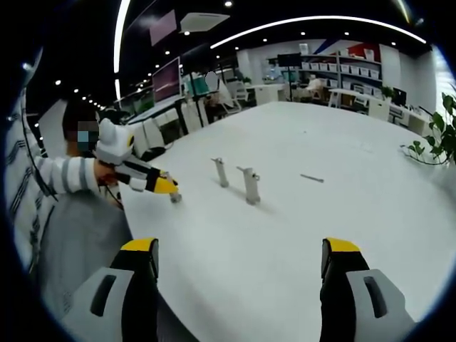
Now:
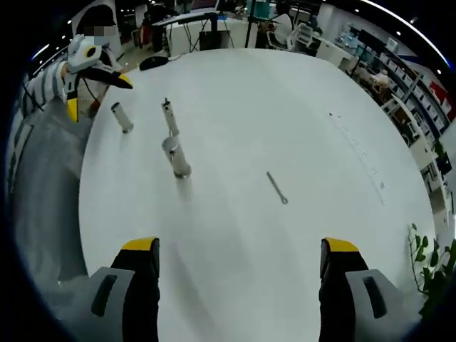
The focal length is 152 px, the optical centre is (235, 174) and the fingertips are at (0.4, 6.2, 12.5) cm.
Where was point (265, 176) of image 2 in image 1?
[300, 177]
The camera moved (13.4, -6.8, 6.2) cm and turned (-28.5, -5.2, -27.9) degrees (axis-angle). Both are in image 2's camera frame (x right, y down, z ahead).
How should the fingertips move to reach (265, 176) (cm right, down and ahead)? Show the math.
Match in image 1: (300, 177)
Lens distortion: small
Without the rotation = (300, 177) rotated by (28.5, 5.2, 27.9) degrees = (331, 137)
Shift in x = 331 − 265 = 66 px
Pixels from centre = 331 − 235 = 96 px
Depth = (focal length × move right − pixels from centre × move ahead) ÷ shift = (152 × 13.4 − 96 × 6.2) ÷ 66 = (2036.8 − 595.2) ÷ 66 = 1441.6 ÷ 66 = 21.8 cm
Right of the camera = (x − centre x) × depth ÷ focal length = (265 − 235) × 21.8 ÷ 152 = 4.3 cm
Down from the camera = (y − centre y) × depth ÷ focal length = (176 − 174) × 21.8 ÷ 152 = 0.3 cm
From the fingertips = (right, down, depth) − fingertips = (4.3, 0.3, 21.8) − (0.4, 6.2, 12.5) = (3.9, -5.9, 9.3) cm
Would the fingertips close on that exact spot? no
